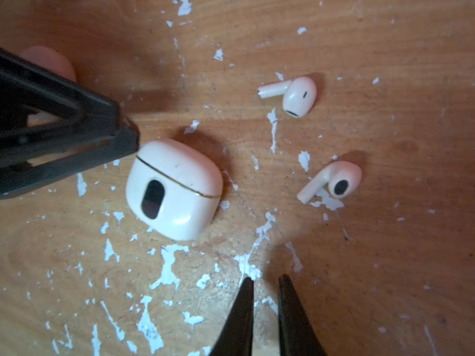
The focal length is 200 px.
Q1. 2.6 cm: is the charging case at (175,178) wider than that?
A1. Yep

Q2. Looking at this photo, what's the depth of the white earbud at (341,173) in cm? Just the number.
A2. 8.5

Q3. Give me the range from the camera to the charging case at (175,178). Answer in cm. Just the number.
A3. 9.9

